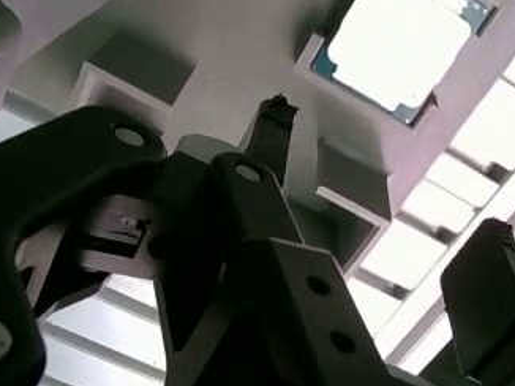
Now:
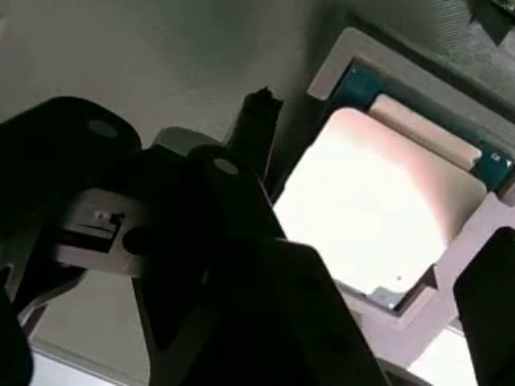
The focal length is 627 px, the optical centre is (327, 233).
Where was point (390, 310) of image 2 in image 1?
[407, 124]
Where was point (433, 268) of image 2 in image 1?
[435, 90]
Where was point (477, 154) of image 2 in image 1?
[464, 4]
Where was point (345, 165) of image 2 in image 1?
[379, 9]
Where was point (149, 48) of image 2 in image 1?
out of view
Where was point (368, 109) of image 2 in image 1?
out of view
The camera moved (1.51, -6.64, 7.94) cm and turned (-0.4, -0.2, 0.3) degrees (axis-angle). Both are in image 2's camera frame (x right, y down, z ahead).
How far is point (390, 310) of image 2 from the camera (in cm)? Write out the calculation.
Match in image 1: (407, 124)
Lens distortion: small
Corrected for the turn = (407, 124) rotated by (0.4, 0.2, -0.3) degrees = (409, 119)
Parallax in y = 119 - 310 = -191 px
Pixels from centre = 119 - 233 = -114 px
Depth = (focal length * move down - pixels from centre * move ahead) / parallax = (627 * (-6.64) - (-114) * 7.94) / (-191) = (-4163.28 - (-905.16)) / (-191) = -3258.12 / (-191) = 17.1 cm
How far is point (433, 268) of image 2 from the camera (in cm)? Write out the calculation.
Match in image 1: (435, 90)
Lens distortion: small
Corrected for the turn = (435, 90) rotated by (0.4, 0.2, -0.3) degrees = (437, 85)
Parallax in y = 85 - 268 = -183 px
Pixels from centre = 85 - 233 = -148 px
Depth = (focal length * move down - pixels from centre * move ahead) / parallax = (627 * (-6.64) - (-148) * 7.94) / (-183) = (-4163.28 - (-1175.12)) / (-183) = -2988.16 / (-183) = 16.3 cm
